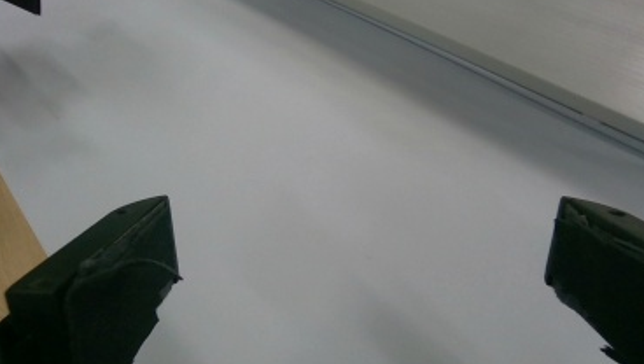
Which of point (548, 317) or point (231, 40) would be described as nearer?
point (548, 317)

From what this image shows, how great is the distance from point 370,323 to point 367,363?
0.016 m

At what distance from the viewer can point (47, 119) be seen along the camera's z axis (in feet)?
0.835

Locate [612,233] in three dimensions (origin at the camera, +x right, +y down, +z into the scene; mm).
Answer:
(56, 10, 71)

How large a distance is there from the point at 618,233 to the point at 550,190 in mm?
130

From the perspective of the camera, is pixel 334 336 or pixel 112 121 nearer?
pixel 334 336

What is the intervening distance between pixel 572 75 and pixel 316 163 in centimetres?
15.0

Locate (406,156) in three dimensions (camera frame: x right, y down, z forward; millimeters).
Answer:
(46, -14, 208)

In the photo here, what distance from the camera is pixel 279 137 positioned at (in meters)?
0.226

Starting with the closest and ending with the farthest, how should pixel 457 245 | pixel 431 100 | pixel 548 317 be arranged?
pixel 548 317, pixel 457 245, pixel 431 100

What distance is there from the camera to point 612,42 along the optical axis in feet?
0.726

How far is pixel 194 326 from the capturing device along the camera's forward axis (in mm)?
168

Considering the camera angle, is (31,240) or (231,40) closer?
(31,240)

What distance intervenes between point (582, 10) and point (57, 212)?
341 mm

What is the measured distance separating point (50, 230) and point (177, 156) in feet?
0.251

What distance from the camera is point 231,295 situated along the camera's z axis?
175 millimetres

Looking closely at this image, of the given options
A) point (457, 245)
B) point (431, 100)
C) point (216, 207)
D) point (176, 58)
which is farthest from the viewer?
point (176, 58)

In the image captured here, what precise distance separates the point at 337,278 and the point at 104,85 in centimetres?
22.0

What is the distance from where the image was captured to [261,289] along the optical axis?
0.174 m

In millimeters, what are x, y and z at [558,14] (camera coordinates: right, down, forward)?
(152, -107, 241)

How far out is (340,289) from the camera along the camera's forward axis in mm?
170

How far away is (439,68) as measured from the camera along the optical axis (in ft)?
0.802

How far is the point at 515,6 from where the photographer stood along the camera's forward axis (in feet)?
0.822
